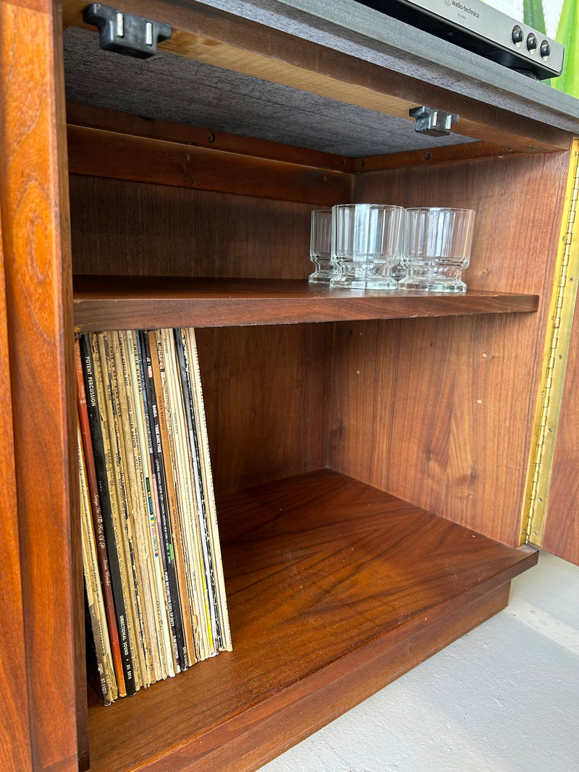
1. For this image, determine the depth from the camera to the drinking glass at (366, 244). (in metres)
around 0.831 metres
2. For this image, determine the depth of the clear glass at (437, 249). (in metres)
around 0.877 metres
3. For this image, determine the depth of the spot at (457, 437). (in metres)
around 0.973 metres
